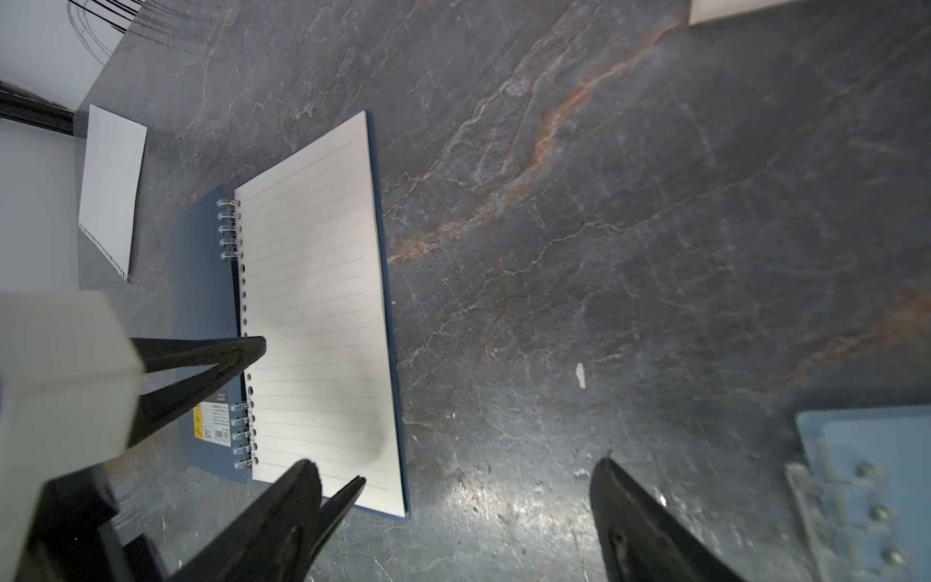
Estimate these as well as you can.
Prompt: Along the line the hand is pointing, how far ahead of the fingertips does the navy notebook at pixel [207, 302] lie?
Options: 277 mm | 189 mm
Response: 189 mm

Prompt: In the left-right direction, how far is the navy notebook at pixel [207, 302] from the fingers?
Options: 223 mm to the left | 223 mm to the right
Response: 223 mm to the left

